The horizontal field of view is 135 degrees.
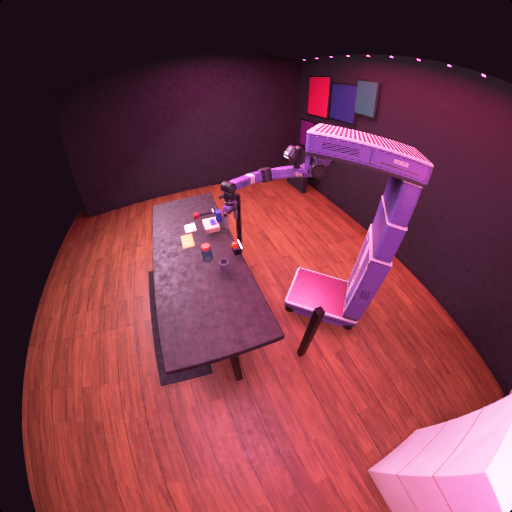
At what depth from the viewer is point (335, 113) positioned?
3003 mm

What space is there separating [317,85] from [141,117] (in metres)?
3.297

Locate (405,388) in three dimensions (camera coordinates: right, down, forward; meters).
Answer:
(1.424, 1.262, 1.449)

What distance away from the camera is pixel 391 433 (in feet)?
3.804

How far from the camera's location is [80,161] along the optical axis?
293.2 centimetres

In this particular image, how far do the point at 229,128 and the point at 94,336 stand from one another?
4.162m

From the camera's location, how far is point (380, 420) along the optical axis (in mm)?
1275

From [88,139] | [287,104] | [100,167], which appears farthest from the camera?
[287,104]

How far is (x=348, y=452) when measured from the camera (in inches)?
43.85

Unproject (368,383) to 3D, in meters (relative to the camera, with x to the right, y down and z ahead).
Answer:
(1.025, 1.162, 1.557)

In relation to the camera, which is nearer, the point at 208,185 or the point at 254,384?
the point at 254,384

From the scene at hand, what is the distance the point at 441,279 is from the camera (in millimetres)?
2106

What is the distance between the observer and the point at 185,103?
3155 millimetres

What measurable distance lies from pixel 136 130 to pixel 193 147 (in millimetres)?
1198

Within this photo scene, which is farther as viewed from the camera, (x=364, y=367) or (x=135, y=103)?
(x=135, y=103)

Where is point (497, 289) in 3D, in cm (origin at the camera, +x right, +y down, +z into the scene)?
(268.5, 37.2, 130.3)

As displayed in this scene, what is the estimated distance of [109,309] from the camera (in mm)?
2120

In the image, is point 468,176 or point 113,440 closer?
point 113,440

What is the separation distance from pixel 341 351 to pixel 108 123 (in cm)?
490.3

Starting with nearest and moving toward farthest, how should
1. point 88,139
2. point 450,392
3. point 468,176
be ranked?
point 450,392
point 468,176
point 88,139

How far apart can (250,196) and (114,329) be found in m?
3.214

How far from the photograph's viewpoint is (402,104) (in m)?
1.866

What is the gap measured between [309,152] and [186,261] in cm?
114.5
